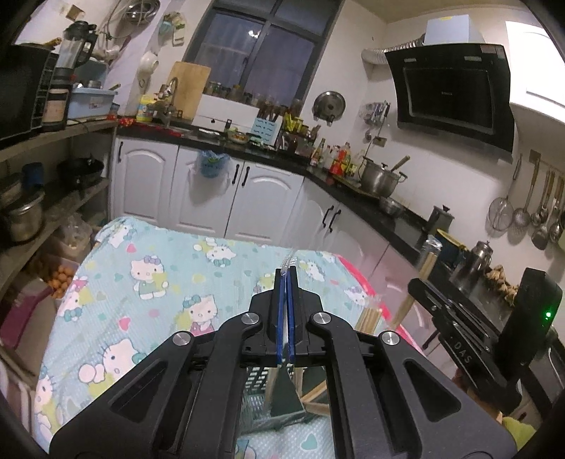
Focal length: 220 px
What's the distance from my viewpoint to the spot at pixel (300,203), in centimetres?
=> 141.8 centimetres
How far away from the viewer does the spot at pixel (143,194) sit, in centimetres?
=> 114.0 centimetres
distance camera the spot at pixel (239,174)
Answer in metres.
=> 1.277 metres
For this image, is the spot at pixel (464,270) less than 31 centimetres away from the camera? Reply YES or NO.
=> NO
